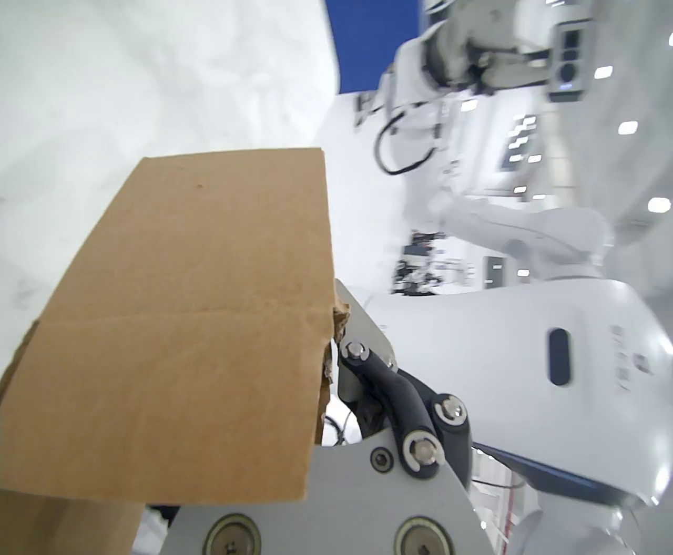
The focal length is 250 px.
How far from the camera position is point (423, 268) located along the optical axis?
6.054 metres

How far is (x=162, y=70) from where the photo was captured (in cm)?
21.6

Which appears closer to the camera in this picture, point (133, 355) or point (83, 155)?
point (133, 355)

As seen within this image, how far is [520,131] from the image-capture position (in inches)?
218.83

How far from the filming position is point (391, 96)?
33.5 cm

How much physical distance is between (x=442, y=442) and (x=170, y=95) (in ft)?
1.080

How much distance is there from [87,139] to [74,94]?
3.1cm

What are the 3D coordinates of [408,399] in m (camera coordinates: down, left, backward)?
(0.034, -0.024, -0.072)

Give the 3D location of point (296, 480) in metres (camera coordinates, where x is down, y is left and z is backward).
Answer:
(0.036, 0.006, -0.045)

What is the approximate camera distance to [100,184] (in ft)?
0.622

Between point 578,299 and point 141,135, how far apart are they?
1.681 feet

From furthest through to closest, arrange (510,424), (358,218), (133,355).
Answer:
(358,218)
(510,424)
(133,355)

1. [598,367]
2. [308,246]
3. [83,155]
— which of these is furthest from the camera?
[598,367]

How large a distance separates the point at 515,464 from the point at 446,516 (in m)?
0.378

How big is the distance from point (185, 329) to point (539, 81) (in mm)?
366

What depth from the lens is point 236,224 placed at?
0.081 m

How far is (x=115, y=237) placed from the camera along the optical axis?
7.8 centimetres

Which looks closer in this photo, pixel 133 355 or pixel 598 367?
pixel 133 355

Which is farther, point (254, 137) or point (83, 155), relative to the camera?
point (254, 137)

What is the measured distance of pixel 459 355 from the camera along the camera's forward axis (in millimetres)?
349

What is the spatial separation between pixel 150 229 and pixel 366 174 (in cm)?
346.5

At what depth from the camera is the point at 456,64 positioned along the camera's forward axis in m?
0.216

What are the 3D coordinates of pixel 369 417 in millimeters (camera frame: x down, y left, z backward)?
(45, -14, -83)
